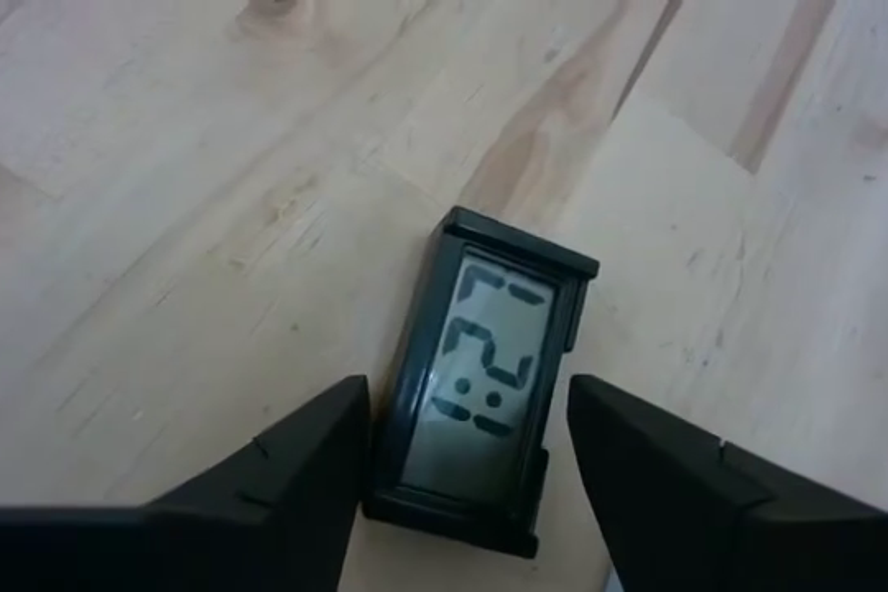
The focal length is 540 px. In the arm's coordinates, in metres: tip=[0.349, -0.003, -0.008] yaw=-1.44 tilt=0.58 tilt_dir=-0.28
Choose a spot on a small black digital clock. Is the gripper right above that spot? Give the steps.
Small black digital clock: pixel (479, 387)
Where the gripper would land: (473, 393)
Error right in the picture ≈ 0.000 m
Error up in the picture ≈ 0.001 m
Picture right, in the arm's axes = (cos(yaw), sin(yaw)) = (cos(-1.44), sin(-1.44)) = (0.130, -0.991)
Picture up, in the arm's axes = (-sin(yaw), cos(yaw)) = (0.991, 0.130)
Move = error right × picture right + error up × picture up = 0.000 × (0.130, -0.991) + 0.001 × (0.991, 0.130) = (0.001, 0.000) m
New position = tip + move = (0.349, -0.003) + (0.001, 0.000) = (0.350, -0.003) m
Distance to move = √(0.001² + 0.000²) = 0.001 m
Lined up (within 0.02 m)? 0.001 < 0.02, so yes
